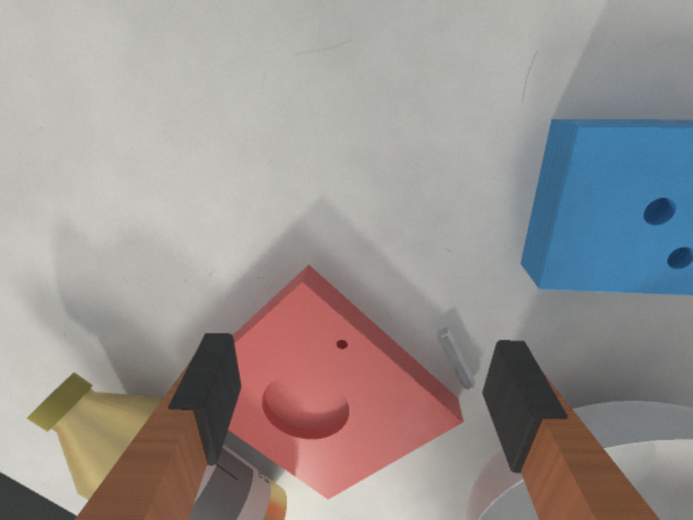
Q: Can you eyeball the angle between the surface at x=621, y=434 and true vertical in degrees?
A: 3
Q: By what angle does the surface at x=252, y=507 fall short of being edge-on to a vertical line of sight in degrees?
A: 12
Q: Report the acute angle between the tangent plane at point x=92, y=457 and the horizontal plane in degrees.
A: 40
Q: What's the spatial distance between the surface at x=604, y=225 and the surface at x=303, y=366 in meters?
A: 0.155
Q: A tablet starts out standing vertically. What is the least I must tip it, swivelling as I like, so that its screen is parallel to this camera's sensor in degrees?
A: 64
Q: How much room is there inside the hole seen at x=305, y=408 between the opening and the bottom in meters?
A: 0.007
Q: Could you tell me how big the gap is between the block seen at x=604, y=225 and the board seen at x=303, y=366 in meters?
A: 0.078
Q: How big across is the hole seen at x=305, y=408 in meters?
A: 0.051
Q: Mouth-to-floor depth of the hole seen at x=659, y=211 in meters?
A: 0.010
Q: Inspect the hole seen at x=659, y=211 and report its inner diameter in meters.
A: 0.011
